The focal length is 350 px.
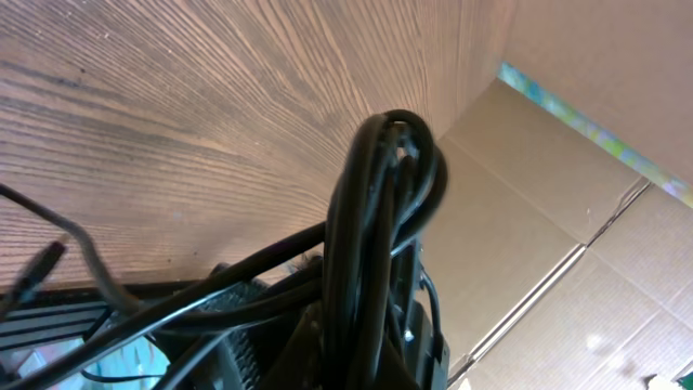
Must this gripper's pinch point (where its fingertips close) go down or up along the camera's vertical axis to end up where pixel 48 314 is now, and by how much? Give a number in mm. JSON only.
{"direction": "down", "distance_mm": 78}

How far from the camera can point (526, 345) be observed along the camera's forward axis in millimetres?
840

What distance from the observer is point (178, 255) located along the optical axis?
0.44m

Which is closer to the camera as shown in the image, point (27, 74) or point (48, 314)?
point (27, 74)

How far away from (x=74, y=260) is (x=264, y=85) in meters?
0.24

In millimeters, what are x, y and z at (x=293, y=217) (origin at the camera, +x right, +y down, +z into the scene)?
(-95, 38, 625)

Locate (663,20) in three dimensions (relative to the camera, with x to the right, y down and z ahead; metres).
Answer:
(0.465, -0.259, 0.515)

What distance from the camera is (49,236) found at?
290 mm

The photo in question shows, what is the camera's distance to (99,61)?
0.23 metres

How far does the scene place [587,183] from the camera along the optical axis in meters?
0.85

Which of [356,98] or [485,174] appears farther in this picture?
[485,174]

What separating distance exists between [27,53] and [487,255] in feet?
2.96

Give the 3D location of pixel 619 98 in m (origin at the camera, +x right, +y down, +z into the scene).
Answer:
(0.551, -0.197, 0.705)

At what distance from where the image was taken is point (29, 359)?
34.7 centimetres

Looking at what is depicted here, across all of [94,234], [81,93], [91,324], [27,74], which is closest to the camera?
[27,74]

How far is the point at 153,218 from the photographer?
366mm

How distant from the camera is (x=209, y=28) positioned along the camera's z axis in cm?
26.7

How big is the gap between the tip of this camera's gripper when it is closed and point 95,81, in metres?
0.24

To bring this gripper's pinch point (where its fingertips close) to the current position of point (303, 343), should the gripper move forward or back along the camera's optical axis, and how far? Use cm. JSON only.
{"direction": "back", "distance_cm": 2.7}

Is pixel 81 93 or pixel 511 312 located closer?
pixel 81 93

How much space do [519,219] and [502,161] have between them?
15.4cm

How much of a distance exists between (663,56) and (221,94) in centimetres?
68.2

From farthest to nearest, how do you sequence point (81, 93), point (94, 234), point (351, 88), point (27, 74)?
point (351, 88) → point (94, 234) → point (81, 93) → point (27, 74)

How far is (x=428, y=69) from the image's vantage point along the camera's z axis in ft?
1.98

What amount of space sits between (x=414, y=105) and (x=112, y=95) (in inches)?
20.59

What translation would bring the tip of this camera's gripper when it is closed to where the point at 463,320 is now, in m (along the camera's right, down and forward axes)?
(0.293, 0.280, 0.788)

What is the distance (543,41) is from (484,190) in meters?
0.36
